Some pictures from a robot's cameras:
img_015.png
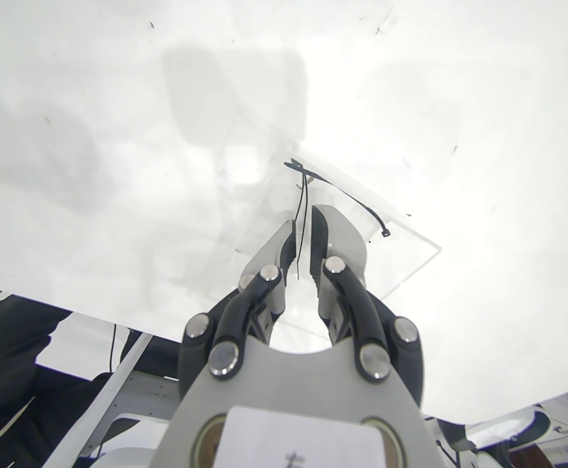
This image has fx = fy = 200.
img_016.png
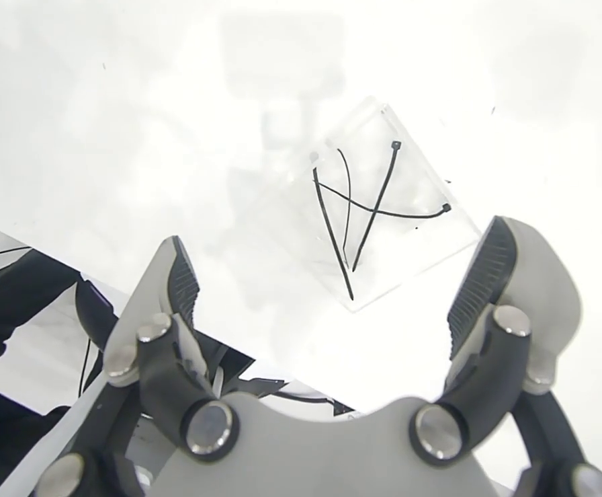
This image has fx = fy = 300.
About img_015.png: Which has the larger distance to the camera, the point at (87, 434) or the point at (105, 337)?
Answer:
The point at (105, 337).
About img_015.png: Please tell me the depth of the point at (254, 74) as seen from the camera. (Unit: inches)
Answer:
3.9 inches.
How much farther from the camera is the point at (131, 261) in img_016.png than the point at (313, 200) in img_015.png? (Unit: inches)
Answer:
4.7 inches.
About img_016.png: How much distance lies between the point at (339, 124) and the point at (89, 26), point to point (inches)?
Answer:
5.8 inches.
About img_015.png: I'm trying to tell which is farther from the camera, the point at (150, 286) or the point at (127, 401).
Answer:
The point at (127, 401).
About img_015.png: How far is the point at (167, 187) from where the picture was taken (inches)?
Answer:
4.9 inches.
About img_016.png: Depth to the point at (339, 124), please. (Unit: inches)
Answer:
6.8 inches.
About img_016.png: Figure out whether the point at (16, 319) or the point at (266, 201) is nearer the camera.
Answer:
The point at (266, 201).
